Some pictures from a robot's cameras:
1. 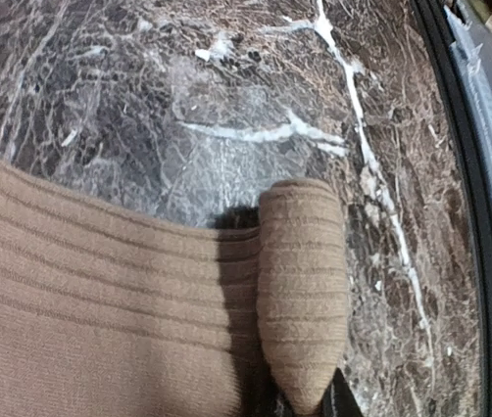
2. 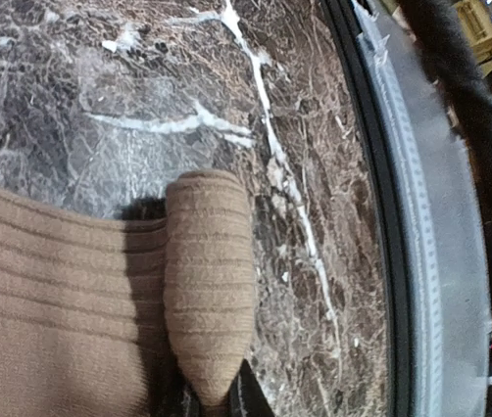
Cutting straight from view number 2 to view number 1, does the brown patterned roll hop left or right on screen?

Right.

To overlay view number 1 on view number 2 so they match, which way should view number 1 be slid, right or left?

Left.

